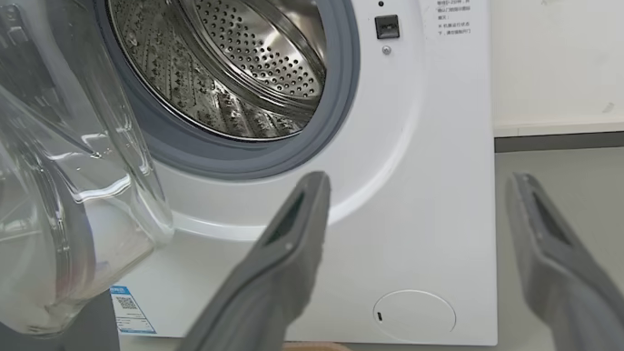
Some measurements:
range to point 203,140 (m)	0.625
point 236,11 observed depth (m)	0.861
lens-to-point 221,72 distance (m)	0.919
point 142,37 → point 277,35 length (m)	0.220
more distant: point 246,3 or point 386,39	point 246,3
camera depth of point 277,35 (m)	0.859
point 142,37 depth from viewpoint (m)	0.794
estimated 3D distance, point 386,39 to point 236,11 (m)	0.507
